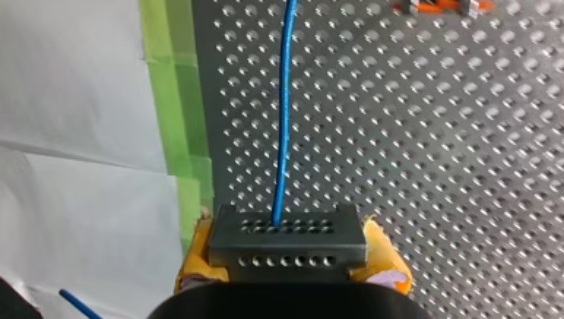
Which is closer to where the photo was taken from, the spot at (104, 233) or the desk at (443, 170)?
desk at (443, 170)
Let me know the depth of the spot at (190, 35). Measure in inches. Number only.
15.5
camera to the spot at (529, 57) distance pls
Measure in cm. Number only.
33.3
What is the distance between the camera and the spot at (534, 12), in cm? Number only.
32.0
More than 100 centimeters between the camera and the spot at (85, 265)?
No.
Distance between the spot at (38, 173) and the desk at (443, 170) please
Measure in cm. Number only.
44.9
